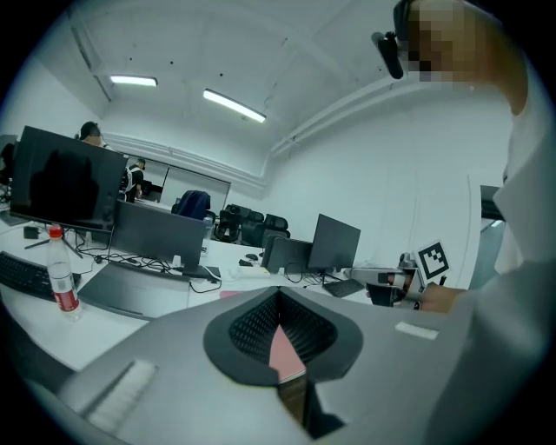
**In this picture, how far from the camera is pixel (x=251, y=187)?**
3.74 meters.

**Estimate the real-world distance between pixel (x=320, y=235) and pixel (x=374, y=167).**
1.22 meters.

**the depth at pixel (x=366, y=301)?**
0.67 meters.

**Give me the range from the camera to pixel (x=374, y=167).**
1.26 meters.

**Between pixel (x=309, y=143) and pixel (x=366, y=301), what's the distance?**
2.86 meters.

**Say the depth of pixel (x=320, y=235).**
0.80 meters.

